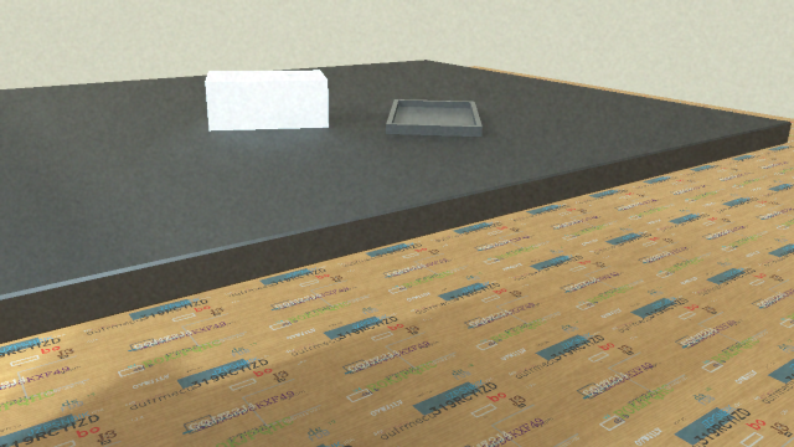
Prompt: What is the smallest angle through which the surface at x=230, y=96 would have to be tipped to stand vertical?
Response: 0°

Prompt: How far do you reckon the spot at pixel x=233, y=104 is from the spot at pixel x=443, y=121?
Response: 256 mm

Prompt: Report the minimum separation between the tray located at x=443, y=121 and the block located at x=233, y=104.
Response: 71 mm

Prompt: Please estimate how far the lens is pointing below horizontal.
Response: 20°

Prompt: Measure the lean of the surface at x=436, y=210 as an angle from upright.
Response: 0°

